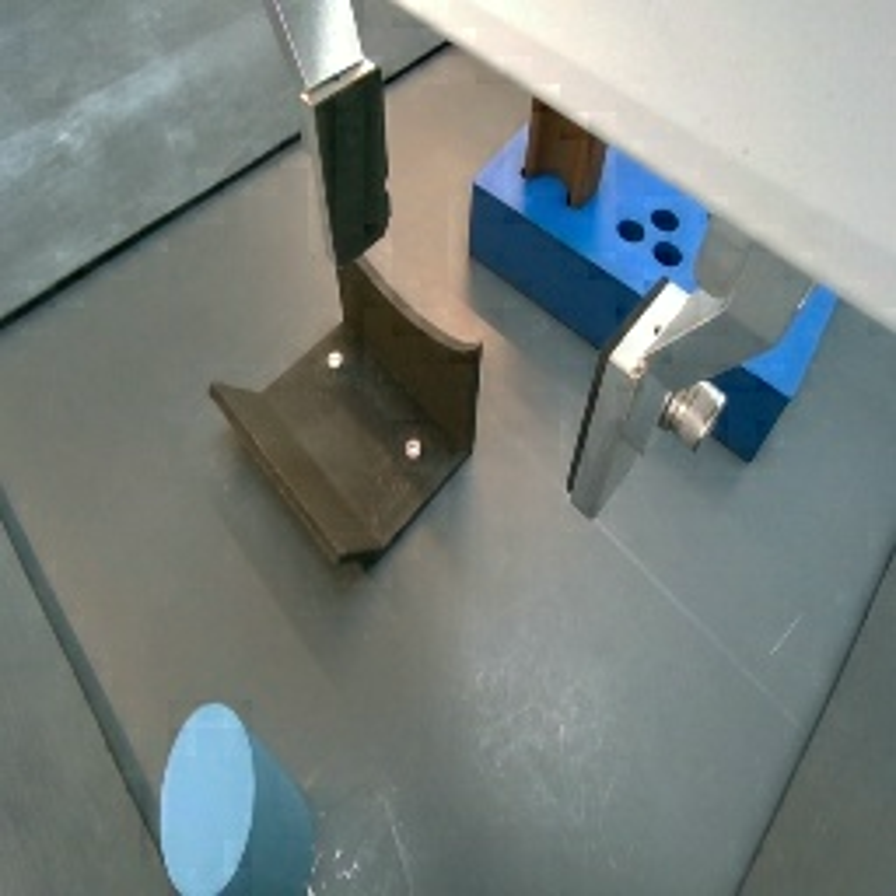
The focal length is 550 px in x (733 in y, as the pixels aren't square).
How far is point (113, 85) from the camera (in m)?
0.41
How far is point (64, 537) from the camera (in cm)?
31.9
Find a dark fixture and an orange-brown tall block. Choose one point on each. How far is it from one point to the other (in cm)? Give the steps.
Dark fixture: at (351, 428), depth ≈ 34.5 cm
Orange-brown tall block: at (558, 162), depth ≈ 37.8 cm
Offset across the image ≈ 19.6 cm
Depth offset = 37.8 - 34.5 = 3.3 cm
Total distance = sqrt(offset across the image^2 + depth offset^2) = sqrt(19.6^2 + 3.3^2) = 19.9 cm
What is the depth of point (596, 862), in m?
0.25
